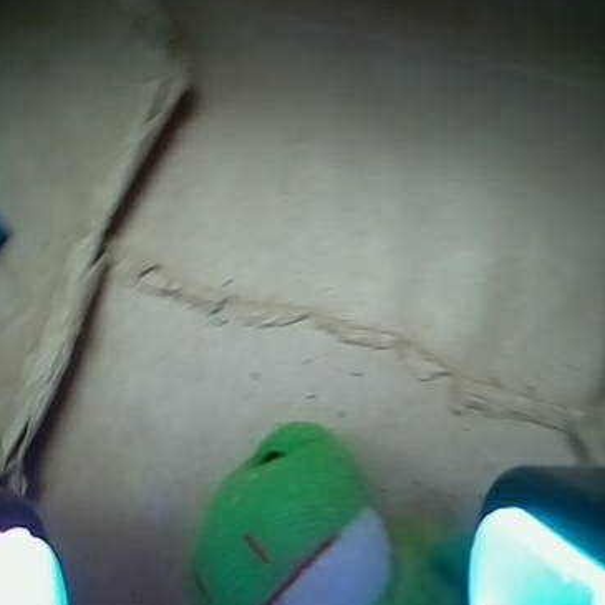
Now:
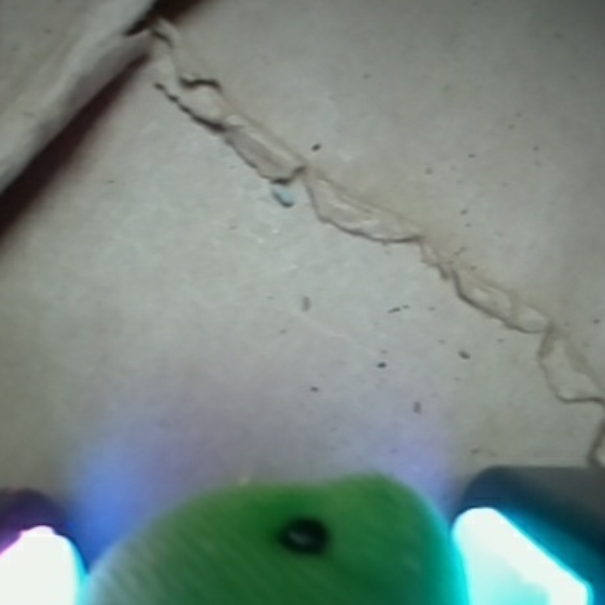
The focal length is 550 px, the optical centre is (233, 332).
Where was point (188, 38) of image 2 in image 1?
[130, 243]
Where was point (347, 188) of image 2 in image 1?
[254, 301]
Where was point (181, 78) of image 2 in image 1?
[135, 272]
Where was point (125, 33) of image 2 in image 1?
[94, 262]
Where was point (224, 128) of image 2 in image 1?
[171, 292]
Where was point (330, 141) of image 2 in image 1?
[235, 276]
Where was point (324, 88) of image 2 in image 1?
[220, 246]
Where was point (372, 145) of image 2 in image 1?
[260, 269]
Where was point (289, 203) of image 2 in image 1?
[224, 321]
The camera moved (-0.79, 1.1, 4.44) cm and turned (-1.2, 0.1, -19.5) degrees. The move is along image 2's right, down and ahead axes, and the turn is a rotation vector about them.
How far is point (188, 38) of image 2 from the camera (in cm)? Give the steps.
Match in image 1: (130, 243)
Lens distortion: small
Corrected for the turn = (130, 243) rotated by (1.2, -0.1, 19.5) degrees = (166, 202)
Parallax in y = 202 - 38 = 164 px
Pixels from centre = 202 - 332 = -130 px
Depth = (focal length · move down - pixels from centre · move ahead) / parallax = (550 · 1.1 - (-130) · 4.44) / 164 = (605 - (-577.2)) / 164 = 1182.2 / 164 = 7.2 cm
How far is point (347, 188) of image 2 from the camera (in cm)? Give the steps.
Match in image 1: (254, 301)
Lens distortion: small
Corrected for the turn = (254, 301) rotated by (1.2, -0.1, 19.5) degrees = (264, 298)
Parallax in y = 298 - 188 = 110 px
Pixels from centre = 298 - 332 = -34 px
Depth = (focal length · move down - pixels from centre · move ahead) / parallax = (550 · 1.1 - (-34) · 4.44) / 110 = (605 - (-150.96)) / 110 = 755.96 / 110 = 6.9 cm
